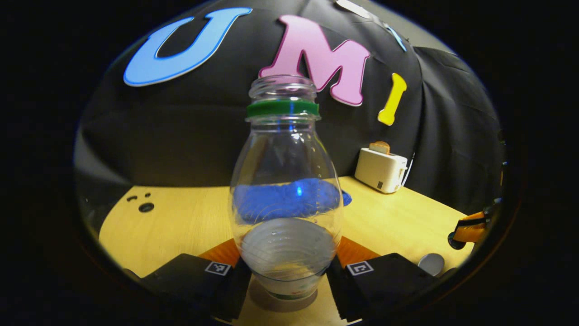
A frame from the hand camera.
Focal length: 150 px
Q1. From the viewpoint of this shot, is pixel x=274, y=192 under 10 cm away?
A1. yes

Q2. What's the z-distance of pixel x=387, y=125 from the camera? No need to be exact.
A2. It's roughly 50 cm from the lens.

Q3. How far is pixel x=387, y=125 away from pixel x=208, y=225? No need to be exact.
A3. ~72 cm

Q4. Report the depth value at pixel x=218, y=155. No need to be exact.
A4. Depth: 32 cm.

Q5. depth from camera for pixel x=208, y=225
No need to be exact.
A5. Pixel x=208, y=225 sits about 22 cm away.

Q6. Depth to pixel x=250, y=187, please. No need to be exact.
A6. Maybe 8 cm.

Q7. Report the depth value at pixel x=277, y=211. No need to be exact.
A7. Looks like 7 cm.

